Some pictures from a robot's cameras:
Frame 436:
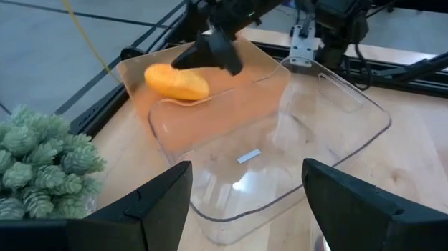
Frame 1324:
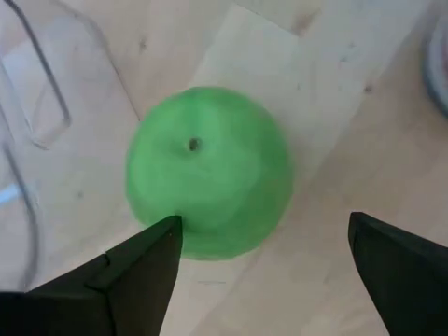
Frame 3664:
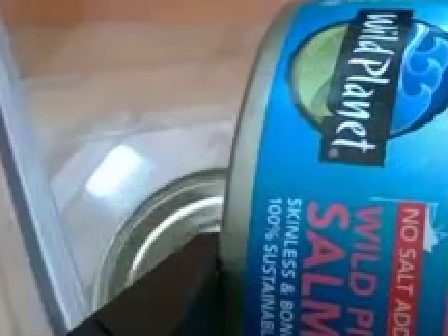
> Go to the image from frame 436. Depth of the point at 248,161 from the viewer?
About 34.6 cm.
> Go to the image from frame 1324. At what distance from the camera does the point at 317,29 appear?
About 15.9 cm.
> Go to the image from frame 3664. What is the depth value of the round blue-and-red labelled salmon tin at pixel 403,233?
About 8.2 cm.
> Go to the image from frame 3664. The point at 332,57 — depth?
About 9.3 cm.
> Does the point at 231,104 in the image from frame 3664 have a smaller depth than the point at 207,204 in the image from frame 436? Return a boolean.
True
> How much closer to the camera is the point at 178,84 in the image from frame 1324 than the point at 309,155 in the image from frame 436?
17.1 cm.
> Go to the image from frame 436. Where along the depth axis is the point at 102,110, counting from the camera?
About 40.0 cm.
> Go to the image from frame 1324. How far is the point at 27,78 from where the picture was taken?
About 20.5 cm.
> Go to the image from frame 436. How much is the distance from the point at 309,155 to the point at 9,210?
About 34.6 cm.
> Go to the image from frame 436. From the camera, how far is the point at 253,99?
About 37.1 cm.
